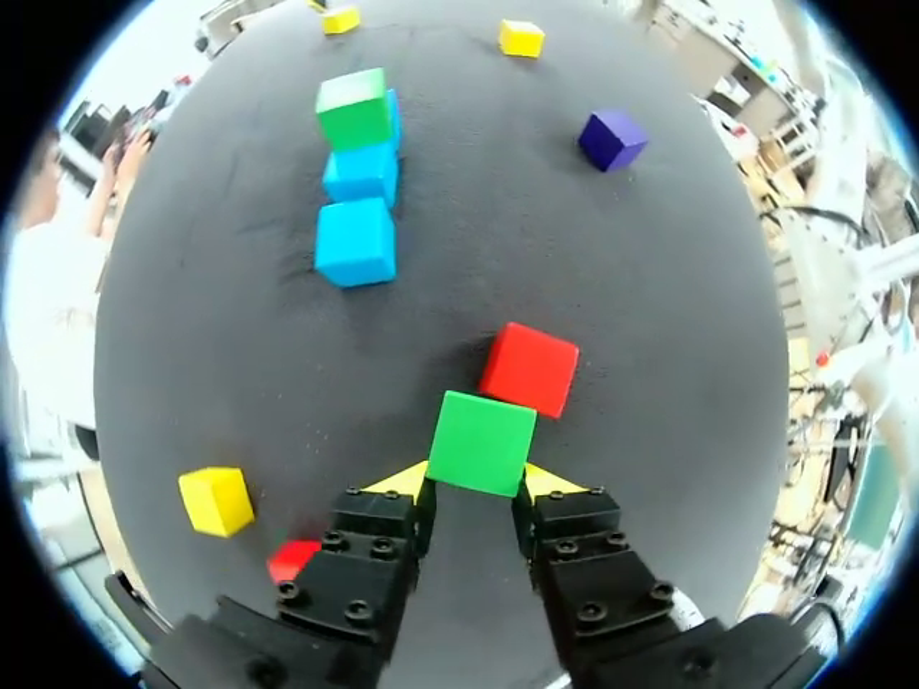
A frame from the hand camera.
In image terms, the vertical direction the green cube located at (x=480, y=448) must move to reach the blue cube located at (x=355, y=230) is up.
direction to move the blue cube located at (x=355, y=230) to reach the red cube located at (x=532, y=366), left or right: right
For the red cube located at (x=532, y=366) versus the blue cube located at (x=355, y=230) in the camera frame, the vertical direction is down.
